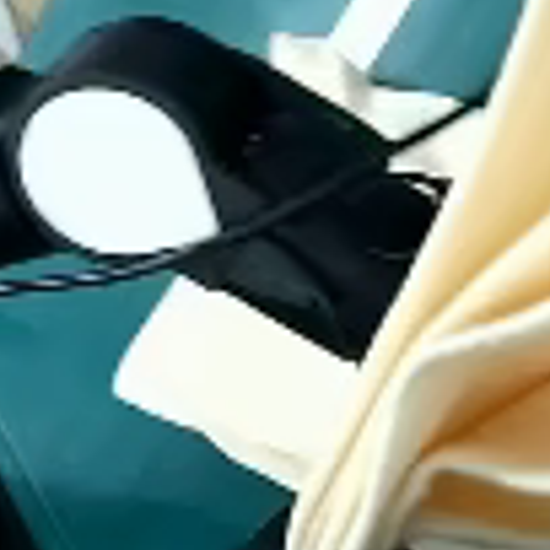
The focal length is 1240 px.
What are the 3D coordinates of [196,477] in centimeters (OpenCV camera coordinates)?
(-3.9, 10.0, 60.7)

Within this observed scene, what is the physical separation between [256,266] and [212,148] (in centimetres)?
4.4

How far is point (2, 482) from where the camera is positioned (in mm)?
732

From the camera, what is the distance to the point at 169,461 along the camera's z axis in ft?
2.057

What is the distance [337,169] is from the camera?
15.89 inches

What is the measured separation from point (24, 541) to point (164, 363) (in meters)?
0.154

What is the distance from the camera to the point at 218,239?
39.9 cm

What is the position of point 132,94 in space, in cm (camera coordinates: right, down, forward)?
(-4.5, -5.6, 39.0)

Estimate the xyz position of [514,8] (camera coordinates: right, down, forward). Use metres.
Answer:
(0.102, -0.113, 0.536)

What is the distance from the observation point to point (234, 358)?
59.4 centimetres

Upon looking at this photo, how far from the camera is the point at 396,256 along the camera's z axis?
1.331 feet

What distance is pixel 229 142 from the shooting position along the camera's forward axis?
0.392m

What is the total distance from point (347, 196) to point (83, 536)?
33.3 cm

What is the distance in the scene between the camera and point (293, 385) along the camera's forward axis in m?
0.560

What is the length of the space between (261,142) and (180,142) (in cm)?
2.7

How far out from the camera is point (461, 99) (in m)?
0.540
